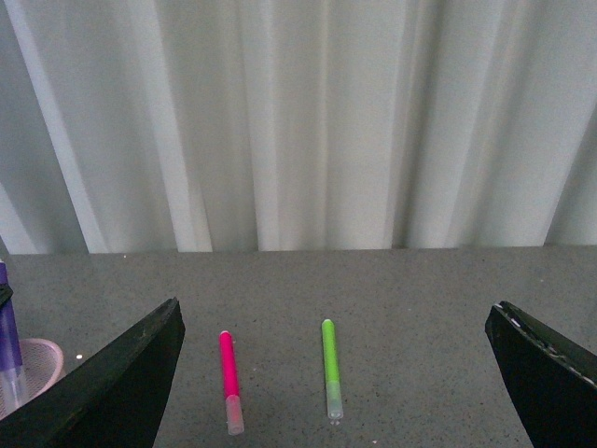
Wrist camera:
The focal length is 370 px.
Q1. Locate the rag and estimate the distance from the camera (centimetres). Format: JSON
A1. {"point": null, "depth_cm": null}

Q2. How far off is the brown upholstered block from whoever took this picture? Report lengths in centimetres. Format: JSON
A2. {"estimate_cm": null}

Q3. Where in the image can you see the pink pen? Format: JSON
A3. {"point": [229, 379]}

